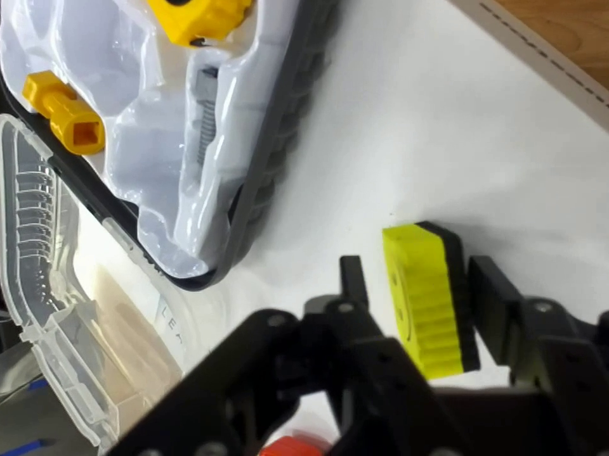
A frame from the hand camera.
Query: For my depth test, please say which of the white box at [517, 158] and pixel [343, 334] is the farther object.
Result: the white box at [517, 158]
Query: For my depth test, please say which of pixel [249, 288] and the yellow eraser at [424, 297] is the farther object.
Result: pixel [249, 288]
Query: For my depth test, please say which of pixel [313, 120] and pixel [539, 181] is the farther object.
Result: pixel [313, 120]
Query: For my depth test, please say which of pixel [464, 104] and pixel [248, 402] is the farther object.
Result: pixel [464, 104]
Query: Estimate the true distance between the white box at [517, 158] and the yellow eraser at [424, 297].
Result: 60 mm
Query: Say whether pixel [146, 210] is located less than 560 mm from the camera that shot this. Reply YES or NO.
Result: YES
